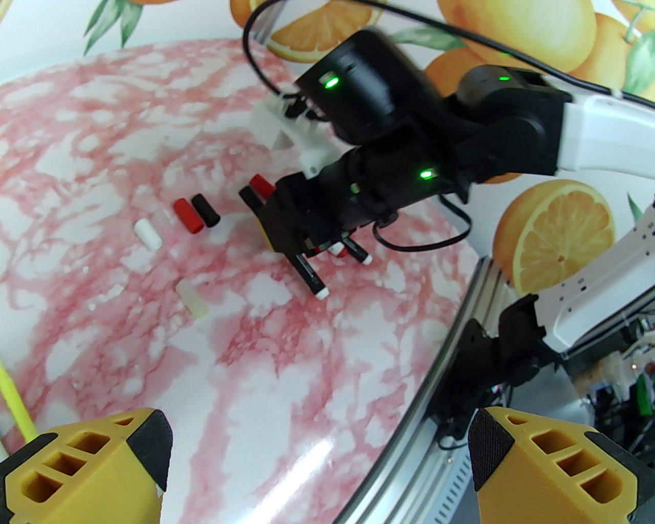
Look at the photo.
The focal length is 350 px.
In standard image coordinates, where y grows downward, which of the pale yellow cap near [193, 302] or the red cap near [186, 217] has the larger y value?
the pale yellow cap
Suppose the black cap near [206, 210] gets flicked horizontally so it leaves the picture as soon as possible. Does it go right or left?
left
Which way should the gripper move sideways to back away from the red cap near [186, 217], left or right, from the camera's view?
right
